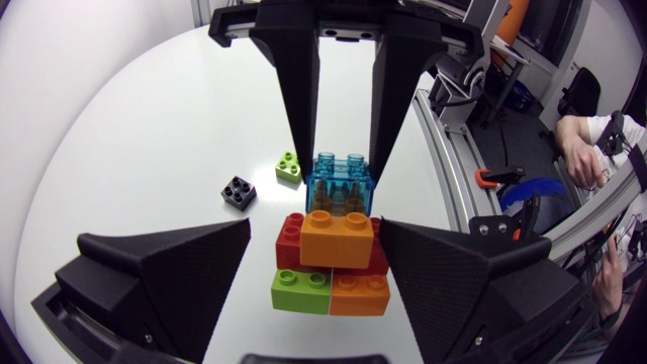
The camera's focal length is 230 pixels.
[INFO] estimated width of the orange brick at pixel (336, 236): 3.0 cm
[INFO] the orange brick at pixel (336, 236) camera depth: 9.1 cm
